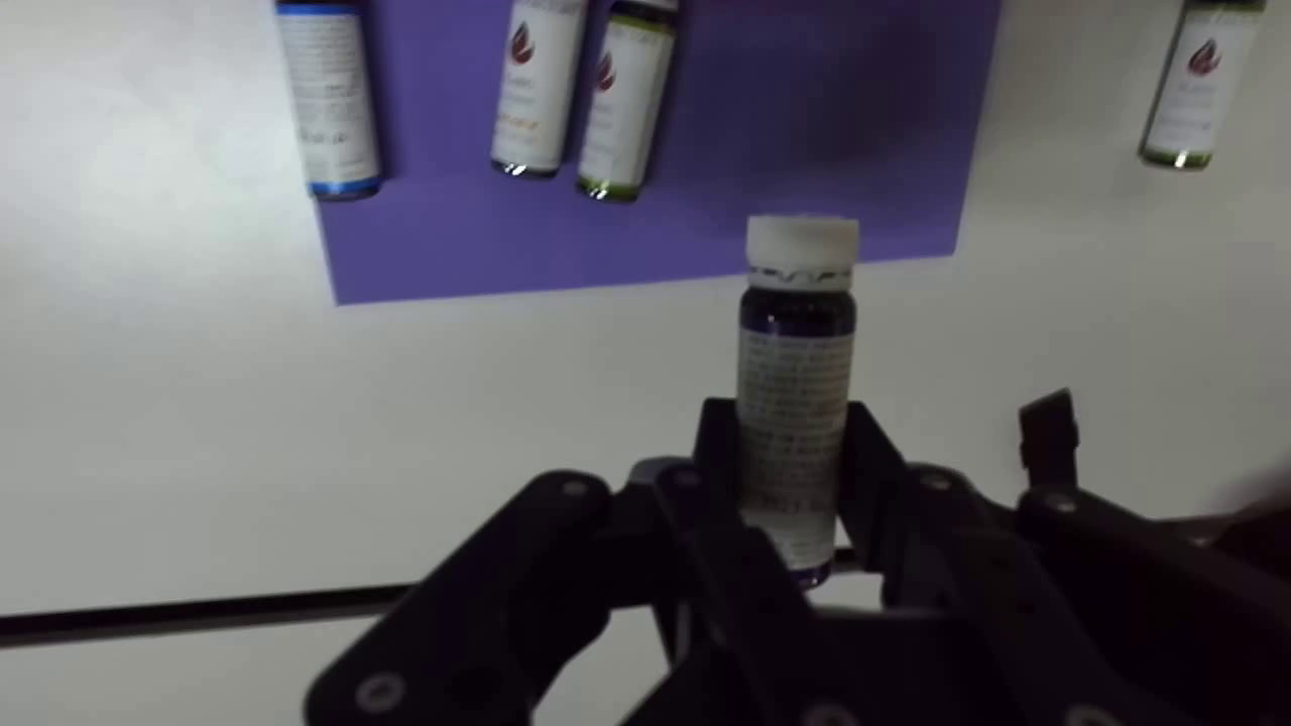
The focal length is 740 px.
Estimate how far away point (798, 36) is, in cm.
27.7
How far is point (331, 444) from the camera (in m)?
0.319
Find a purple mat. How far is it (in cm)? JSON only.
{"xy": [443, 242], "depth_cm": 28.8}
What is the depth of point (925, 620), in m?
0.096
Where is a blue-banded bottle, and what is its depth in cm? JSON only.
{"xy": [330, 101], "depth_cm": 23.7}
